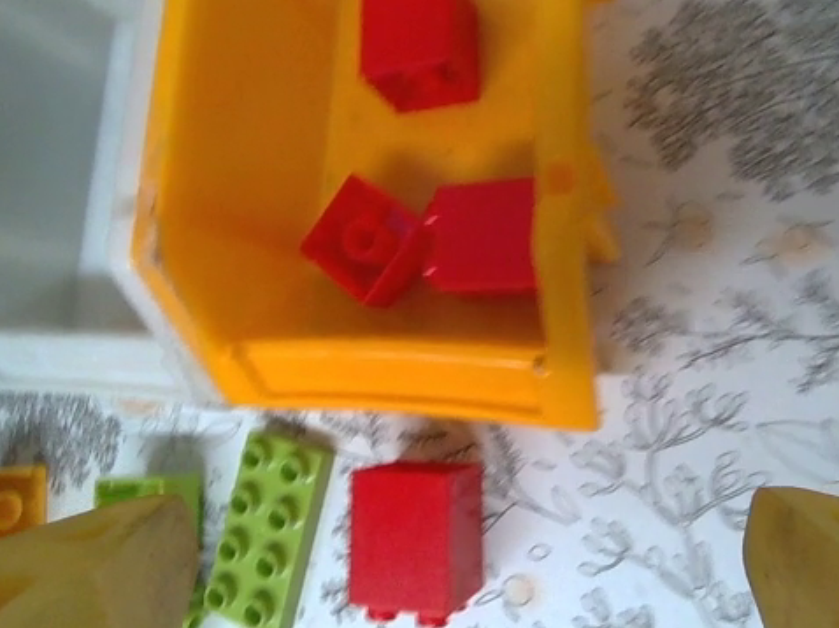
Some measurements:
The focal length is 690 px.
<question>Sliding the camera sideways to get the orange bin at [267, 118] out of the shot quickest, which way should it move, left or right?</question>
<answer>right</answer>
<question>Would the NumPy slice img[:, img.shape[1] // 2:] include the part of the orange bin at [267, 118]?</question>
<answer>no</answer>
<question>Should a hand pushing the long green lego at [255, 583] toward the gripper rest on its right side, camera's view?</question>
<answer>no</answer>
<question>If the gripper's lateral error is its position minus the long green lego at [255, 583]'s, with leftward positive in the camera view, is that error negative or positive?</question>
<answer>negative</answer>
